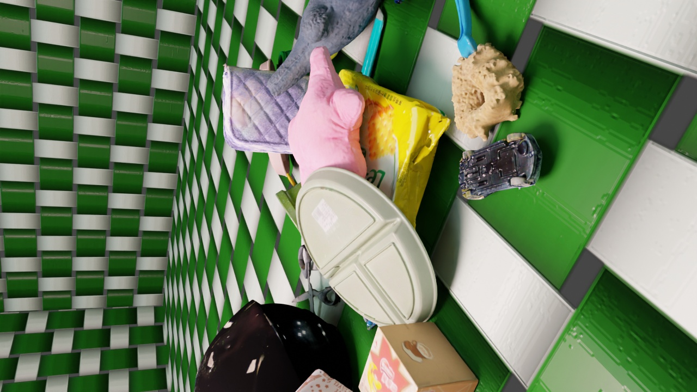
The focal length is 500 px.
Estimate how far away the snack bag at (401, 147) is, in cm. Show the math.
Edges: (442, 112), (407, 218)
Real span ≈ 14.6 cm
Span in the image = √((442 - 407)² + (218 - 112)²) = 112 px
Depth = focal length · real span / span in the image = 500 · 14.6 / 112 = 65.2 cm
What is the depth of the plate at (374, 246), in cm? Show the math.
Edges: (309, 176), (424, 321)
Real span ≈ 22.8 cm
Span in the image = √((424 - 309)² + (321 - 176)²) = 185 px
Depth = focal length · real span / span in the image = 500 · 22.8 / 185 = 61.6 cm
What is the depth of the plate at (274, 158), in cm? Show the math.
Edges: (263, 62), (281, 176)
Real span ≈ 22.5 cm
Span in the image = √((281 - 263)² + (176 - 62)²) = 115 px
Depth = focal length · real span / span in the image = 500 · 22.5 / 115 = 97.8 cm
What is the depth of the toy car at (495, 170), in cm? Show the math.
Edges: (458, 176), (542, 154)
Real span ≈ 8.3 cm
Span in the image = √((542 - 458)² + (176 - 154)²) = 87 px
Depth = focal length · real span / span in the image = 500 · 8.3 / 87 = 47.7 cm
